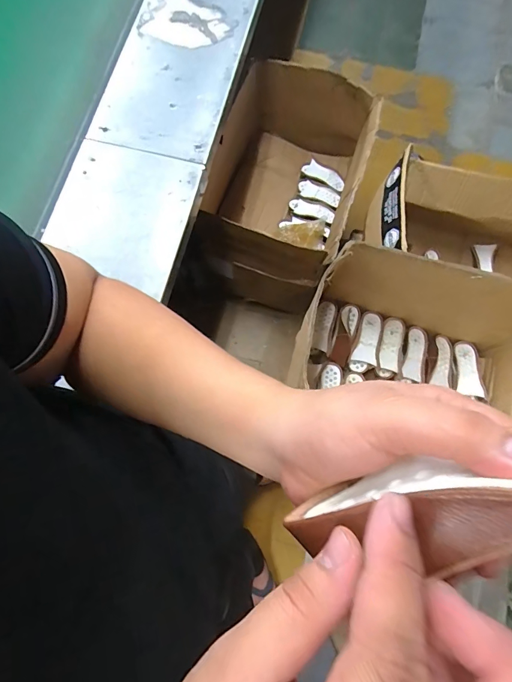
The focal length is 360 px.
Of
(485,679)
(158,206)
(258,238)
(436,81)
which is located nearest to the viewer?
(485,679)

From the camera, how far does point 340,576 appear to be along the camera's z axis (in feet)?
0.451

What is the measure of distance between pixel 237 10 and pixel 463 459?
102.1 cm

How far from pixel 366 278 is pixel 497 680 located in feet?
2.777

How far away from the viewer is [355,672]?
0.102 meters

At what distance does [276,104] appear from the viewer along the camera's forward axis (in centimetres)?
138.4

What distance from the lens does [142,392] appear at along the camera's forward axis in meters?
0.286

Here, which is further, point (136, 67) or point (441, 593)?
point (136, 67)

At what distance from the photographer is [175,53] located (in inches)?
30.12

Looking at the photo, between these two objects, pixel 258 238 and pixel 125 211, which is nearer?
pixel 125 211

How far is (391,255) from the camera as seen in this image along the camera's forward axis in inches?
30.91

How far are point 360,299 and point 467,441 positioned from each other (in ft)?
2.857

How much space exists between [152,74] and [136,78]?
0.035 meters

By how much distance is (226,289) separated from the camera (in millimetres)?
1436

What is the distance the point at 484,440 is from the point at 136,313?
0.841 ft

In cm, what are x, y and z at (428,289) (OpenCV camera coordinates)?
(40.5, -12.0, 85.5)

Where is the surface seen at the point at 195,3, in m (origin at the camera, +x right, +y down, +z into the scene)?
(-0.132, -0.740, 0.797)

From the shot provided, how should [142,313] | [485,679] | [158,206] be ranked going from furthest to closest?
[158,206] → [142,313] → [485,679]

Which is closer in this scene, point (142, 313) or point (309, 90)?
point (142, 313)

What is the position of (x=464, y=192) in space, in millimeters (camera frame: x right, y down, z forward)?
(603, -428, 1050)

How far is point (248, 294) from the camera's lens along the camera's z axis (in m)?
1.414

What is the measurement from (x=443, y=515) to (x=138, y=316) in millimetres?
251

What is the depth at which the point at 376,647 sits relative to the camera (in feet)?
0.341
